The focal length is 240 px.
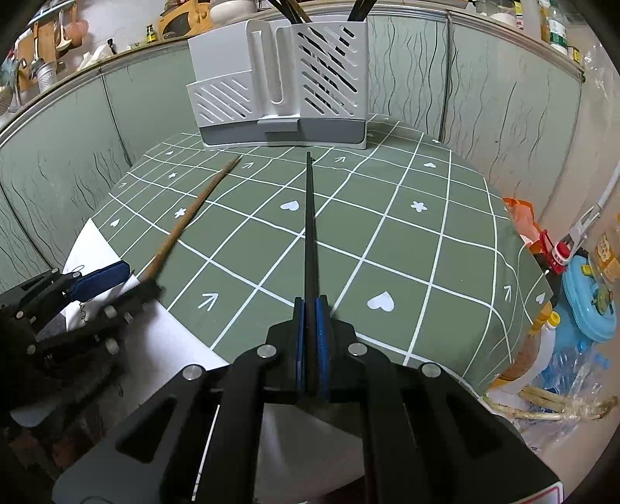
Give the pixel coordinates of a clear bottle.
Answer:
[569, 360]

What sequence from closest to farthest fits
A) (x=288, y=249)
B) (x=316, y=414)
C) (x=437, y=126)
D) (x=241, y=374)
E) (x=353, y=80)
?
(x=241, y=374) < (x=316, y=414) < (x=288, y=249) < (x=353, y=80) < (x=437, y=126)

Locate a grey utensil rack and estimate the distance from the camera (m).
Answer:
[278, 89], 0.241 m

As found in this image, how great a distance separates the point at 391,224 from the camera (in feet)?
0.574

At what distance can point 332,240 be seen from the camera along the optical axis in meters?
0.168

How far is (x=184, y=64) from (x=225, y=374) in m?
1.051

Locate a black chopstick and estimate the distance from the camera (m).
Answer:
[310,217], 0.184 m

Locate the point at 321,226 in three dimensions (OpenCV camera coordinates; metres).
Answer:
(0.011, -0.016, 0.179)

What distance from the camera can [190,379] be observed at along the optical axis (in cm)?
6.2

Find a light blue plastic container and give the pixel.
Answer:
(588, 298)

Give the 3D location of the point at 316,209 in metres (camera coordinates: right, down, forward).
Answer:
(0.007, -0.031, 0.193)

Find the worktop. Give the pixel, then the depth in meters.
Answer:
(407, 248), 0.158 meters

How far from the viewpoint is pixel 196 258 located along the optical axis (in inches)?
6.58

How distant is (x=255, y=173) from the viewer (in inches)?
9.75

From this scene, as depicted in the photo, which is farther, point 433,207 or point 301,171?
point 301,171

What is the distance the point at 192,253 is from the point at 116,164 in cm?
74.5

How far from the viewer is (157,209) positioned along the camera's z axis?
221 millimetres

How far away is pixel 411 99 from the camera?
53.1cm

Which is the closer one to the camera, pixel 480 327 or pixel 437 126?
pixel 480 327

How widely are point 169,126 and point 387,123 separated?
2.631 feet

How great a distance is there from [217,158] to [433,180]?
0.874 feet

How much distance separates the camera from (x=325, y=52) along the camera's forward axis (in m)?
0.191
